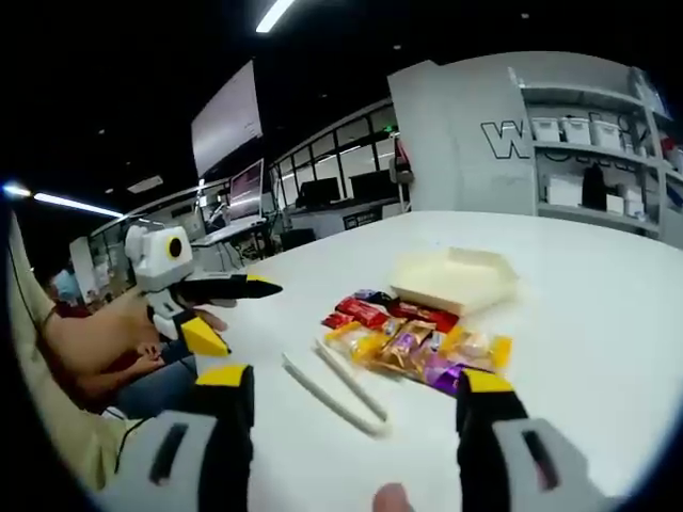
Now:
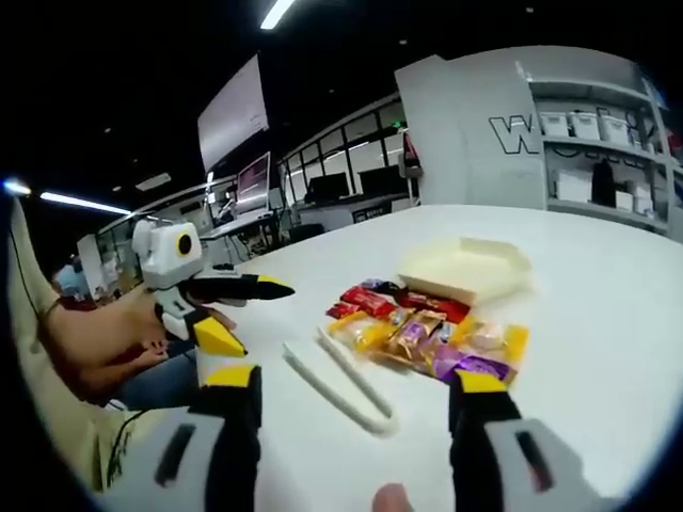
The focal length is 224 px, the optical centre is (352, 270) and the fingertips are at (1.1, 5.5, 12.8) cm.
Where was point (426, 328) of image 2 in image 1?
[417, 337]
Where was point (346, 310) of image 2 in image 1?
[341, 321]
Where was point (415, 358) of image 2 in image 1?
[407, 367]
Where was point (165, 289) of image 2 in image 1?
[157, 292]
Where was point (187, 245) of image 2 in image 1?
[177, 248]
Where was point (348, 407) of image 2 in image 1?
[345, 412]
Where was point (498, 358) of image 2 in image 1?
[485, 366]
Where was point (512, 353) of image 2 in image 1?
[497, 361]
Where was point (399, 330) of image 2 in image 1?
[392, 339]
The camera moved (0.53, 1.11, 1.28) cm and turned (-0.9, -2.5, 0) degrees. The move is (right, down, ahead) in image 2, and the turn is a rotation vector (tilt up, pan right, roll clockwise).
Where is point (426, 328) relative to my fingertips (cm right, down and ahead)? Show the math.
Same point in image 1: (417, 337)
Lens distortion: small
Without the rotation = (417, 337) rotated by (0.9, 2.5, 0) degrees = (427, 334)
Shift in y = 334 - 328 = 6 px, too small to triangulate
Estimated depth ≈ 20.5 cm
Right of the camera ≈ 7.2 cm
Down from the camera ≈ 5.6 cm
Offset = (right, down, depth) - fingertips = (7.2, 5.6, 20.5) - (1.1, 5.5, 12.8) = (6.1, 0.1, 7.7) cm
If I closed now, would that point be between the fingertips? no
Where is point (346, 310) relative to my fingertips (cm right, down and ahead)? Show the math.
Same point in image 1: (341, 321)
Lens distortion: small
Without the rotation = (341, 321) rotated by (0.9, 2.5, 0) degrees = (351, 317)
Shift in y = 317 - 310 = 7 px, too small to triangulate
Estimated depth ≈ 27.6 cm
Right of the camera = (x - centre x) · depth / focal length = (346 - 352) · 27.6 / 224 = -0.7 cm
Down from the camera = (y - centre y) · depth / focal length = (310 - 270) · 27.6 / 224 = 4.9 cm
Offset = (right, down, depth) - fingertips = (-0.7, 4.9, 27.6) - (1.1, 5.5, 12.8) = (-1.8, -0.6, 14.8) cm
If I closed now, would that point be between the fingertips? no
